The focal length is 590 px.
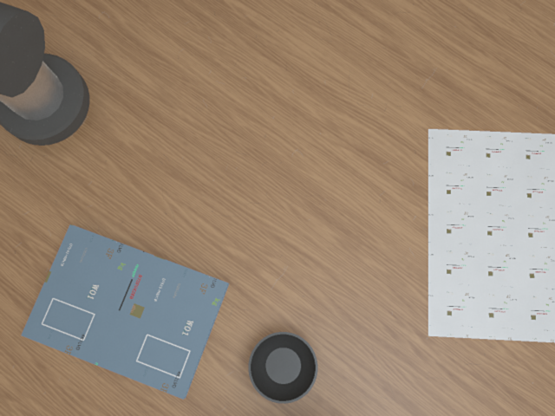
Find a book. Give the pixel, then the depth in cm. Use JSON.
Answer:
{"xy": [126, 311], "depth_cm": 81.1}

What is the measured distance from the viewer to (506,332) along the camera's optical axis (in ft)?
2.655

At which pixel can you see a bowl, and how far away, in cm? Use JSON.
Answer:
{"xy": [283, 367], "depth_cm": 80.2}

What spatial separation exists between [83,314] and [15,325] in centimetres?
10.2

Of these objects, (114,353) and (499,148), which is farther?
(499,148)

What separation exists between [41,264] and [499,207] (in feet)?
2.154

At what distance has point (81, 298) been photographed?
816 millimetres

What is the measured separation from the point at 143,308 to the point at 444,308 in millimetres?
414

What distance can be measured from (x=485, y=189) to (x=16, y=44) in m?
0.640

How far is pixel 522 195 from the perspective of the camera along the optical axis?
846 millimetres

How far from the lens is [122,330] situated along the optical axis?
2.646ft

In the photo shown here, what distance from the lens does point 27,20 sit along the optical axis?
26.71 inches

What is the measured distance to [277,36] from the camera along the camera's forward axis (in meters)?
0.902

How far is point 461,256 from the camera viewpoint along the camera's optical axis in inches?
32.71

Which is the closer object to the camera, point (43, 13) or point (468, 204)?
point (468, 204)

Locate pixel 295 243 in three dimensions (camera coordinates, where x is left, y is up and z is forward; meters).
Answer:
(-0.025, -0.051, 0.839)

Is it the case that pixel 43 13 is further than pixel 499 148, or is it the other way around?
pixel 43 13

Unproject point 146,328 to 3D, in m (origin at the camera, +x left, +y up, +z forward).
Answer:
(0.179, -0.163, 0.806)

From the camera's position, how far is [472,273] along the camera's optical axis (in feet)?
2.709
